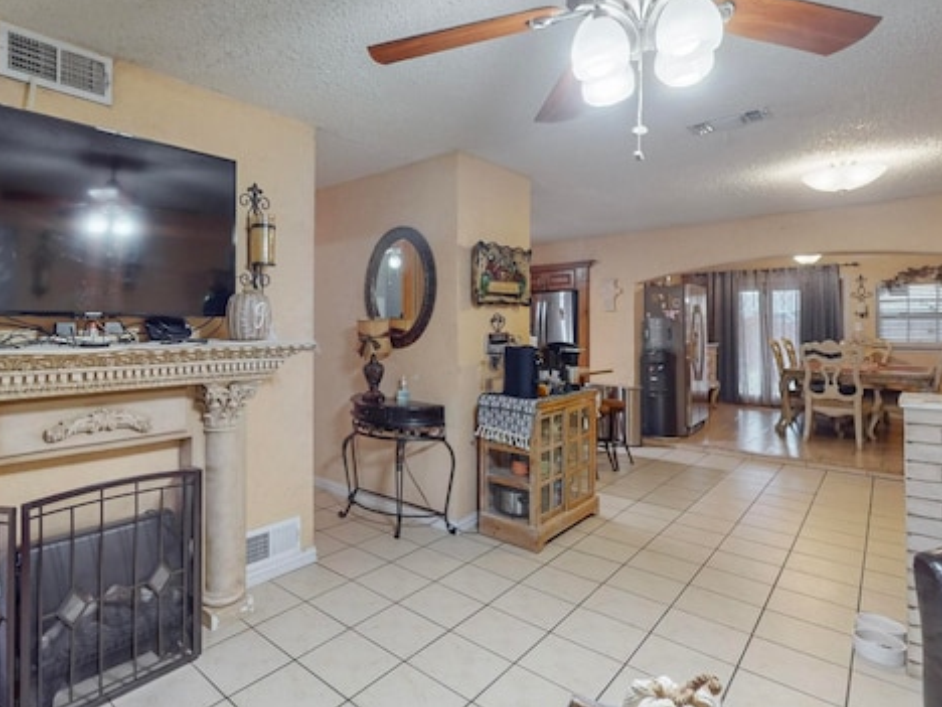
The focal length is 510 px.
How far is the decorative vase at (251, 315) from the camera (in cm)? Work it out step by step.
Opposite edges: (248, 289), (248, 341)
Real size ≈ 23.6 cm
Size in pixels = 341 - 289 = 52 px
Depth = focal length × real size / size in pixels = 510 × 23.6 / 52 = 231.5 cm
